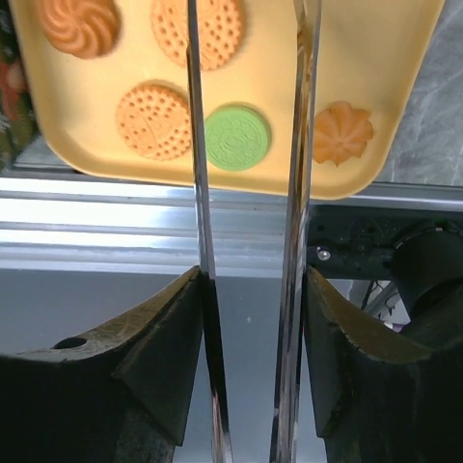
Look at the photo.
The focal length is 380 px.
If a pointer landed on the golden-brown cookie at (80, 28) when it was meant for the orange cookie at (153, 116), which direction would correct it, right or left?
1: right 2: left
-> 1
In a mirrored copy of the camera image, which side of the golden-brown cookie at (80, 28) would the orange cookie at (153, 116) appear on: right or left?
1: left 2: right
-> 1
